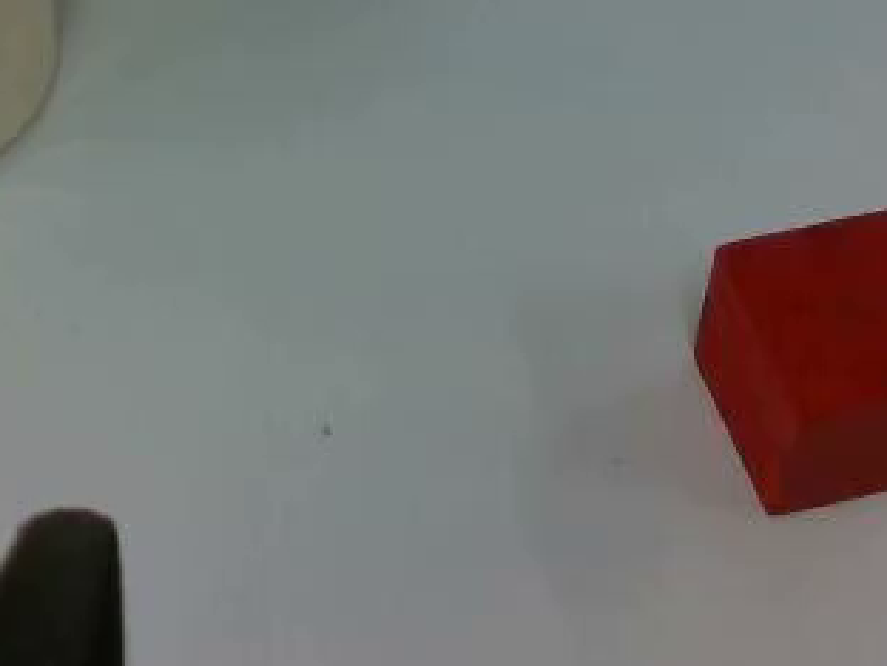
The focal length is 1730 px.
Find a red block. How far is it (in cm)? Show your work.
Location: (854, 362)
Opposite edges: (821, 226), (882, 490)
Apparent size = √((882 − 821)² + (490 − 226)²) = 271 px
Physical size ≈ 6.5 cm
Distance from the camera = focal length × physical size / apparent size = 1730 × 6.5 / 271 = 41.5 cm
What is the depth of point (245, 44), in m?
0.538
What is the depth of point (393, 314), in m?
0.469
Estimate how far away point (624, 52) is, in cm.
52.2
